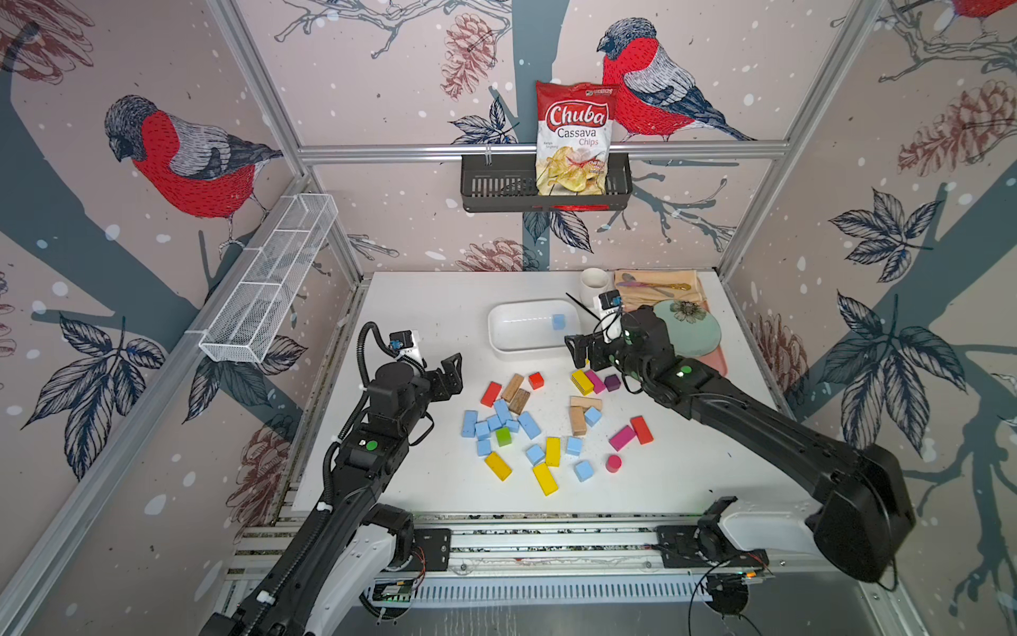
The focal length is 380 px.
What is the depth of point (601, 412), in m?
0.927
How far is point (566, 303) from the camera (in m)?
1.072
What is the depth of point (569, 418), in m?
0.919
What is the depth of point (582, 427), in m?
0.878
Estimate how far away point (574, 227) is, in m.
1.161
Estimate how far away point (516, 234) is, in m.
1.163
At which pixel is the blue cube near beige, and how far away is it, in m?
(591, 416), 0.897 m
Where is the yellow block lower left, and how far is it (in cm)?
(495, 464), 85.0 cm
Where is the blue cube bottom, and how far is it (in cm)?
(583, 471), 82.9 cm
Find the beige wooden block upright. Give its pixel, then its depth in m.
(577, 413), 0.905 m
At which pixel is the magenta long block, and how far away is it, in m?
(619, 440), 0.881 m
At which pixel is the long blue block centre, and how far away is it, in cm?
(531, 429), 90.2 cm
